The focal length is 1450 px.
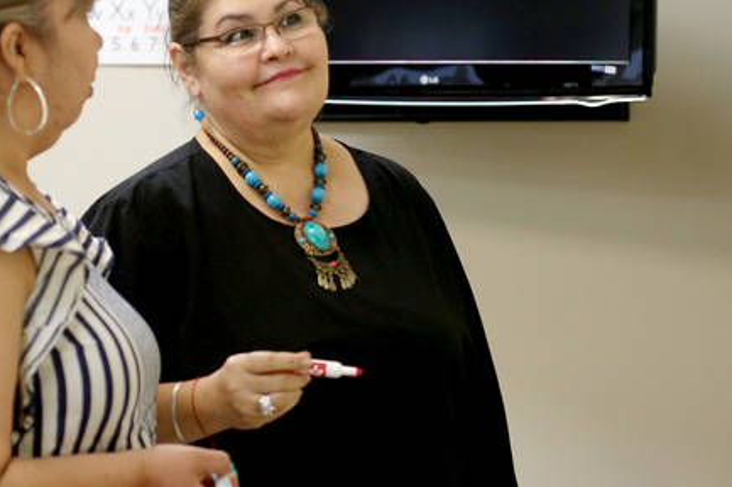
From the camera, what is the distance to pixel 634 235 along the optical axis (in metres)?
3.12

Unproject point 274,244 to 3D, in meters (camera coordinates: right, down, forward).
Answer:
(-0.11, 0.00, 1.76)

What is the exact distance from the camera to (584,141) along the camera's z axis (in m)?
3.12

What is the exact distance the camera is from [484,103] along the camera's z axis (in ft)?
9.49

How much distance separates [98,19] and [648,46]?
4.11 ft

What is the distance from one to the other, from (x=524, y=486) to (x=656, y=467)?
29 centimetres

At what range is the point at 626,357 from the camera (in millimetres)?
3129

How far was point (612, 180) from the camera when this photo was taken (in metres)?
3.11

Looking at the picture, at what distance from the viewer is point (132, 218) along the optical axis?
1719mm

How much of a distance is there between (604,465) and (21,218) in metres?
2.20

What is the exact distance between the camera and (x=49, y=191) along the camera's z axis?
335 cm

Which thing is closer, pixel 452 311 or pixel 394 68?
pixel 452 311

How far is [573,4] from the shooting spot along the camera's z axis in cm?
280

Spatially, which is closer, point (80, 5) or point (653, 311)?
point (80, 5)

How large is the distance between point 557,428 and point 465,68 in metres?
0.84

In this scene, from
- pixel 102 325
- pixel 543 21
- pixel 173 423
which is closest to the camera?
pixel 102 325

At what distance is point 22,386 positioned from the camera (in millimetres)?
1199

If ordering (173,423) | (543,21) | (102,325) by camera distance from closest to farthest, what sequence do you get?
(102,325) → (173,423) → (543,21)

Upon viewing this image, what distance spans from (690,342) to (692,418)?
0.16 meters

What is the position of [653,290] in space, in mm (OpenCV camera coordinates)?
(617, 99, 3112)

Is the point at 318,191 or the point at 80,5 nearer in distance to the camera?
the point at 80,5

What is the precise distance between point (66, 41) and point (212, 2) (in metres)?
0.59

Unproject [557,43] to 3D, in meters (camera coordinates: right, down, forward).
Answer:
(0.37, -0.39, 2.81)
